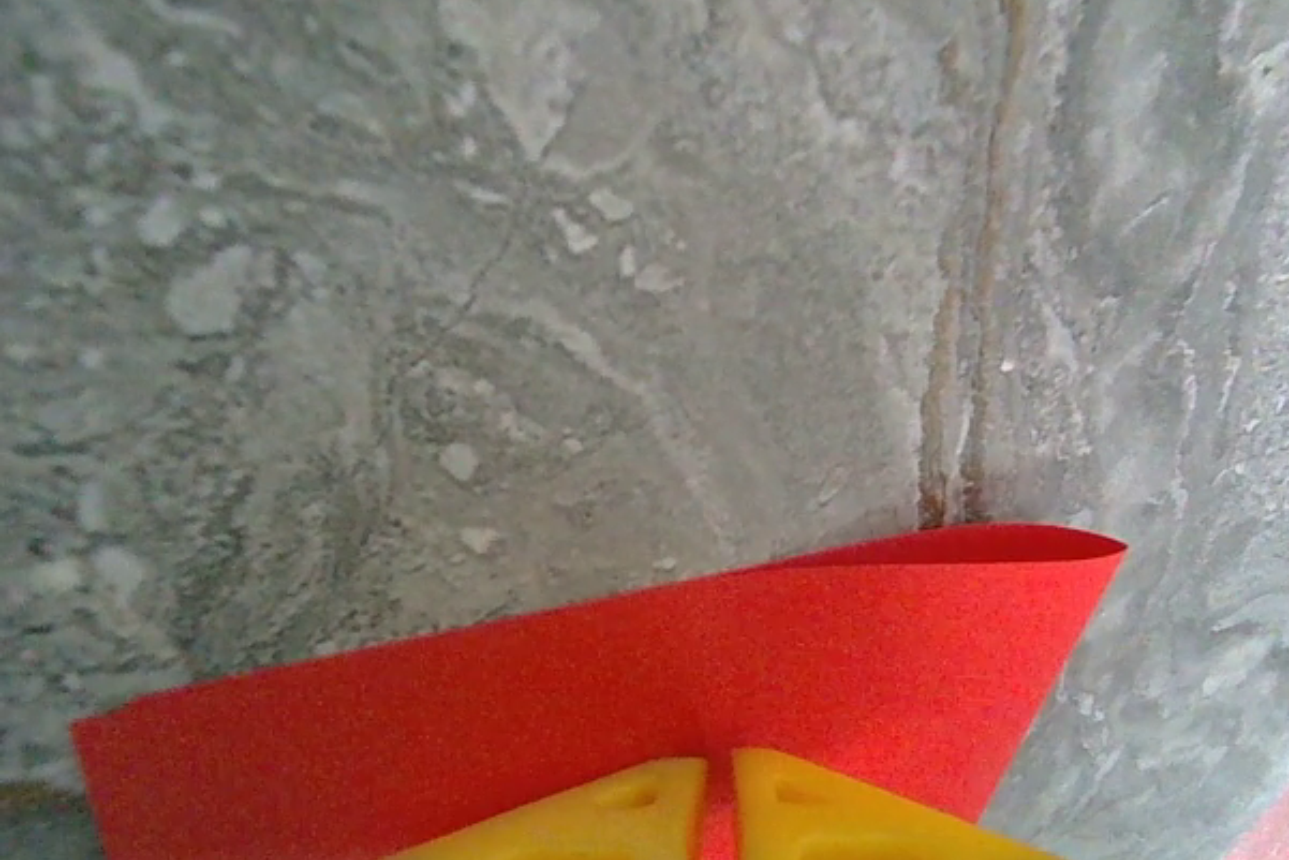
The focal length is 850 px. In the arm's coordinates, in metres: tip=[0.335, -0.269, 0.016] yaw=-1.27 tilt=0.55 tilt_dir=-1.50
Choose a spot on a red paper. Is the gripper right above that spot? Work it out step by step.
Red paper: pixel (893, 661)
Going straight down, the gripper lands at: (704, 790)
Gap right in the picture: about 0.023 m
Gap up in the picture: about 0.012 m
Picture right, in the arm's axes = (cos(yaw), sin(yaw)) = (cos(-1.27), sin(-1.27)) = (0.296, -0.955)
Picture up, in the arm's axes = (-sin(yaw), cos(yaw)) = (0.955, 0.296)
Move = gap right * picture right + gap up * picture up = 0.023 * (0.296, -0.955) + 0.012 * (0.955, 0.296) = (0.018, -0.018) m
Goal = tip + move = (0.335, -0.269) + (0.018, -0.018) = (0.353, -0.287) m
Distance to move = sqrt(0.018^2 + (-0.018)^2) = 0.025 m
Lined up (within 0.02 m)? 0.025 >= 0.02, so no
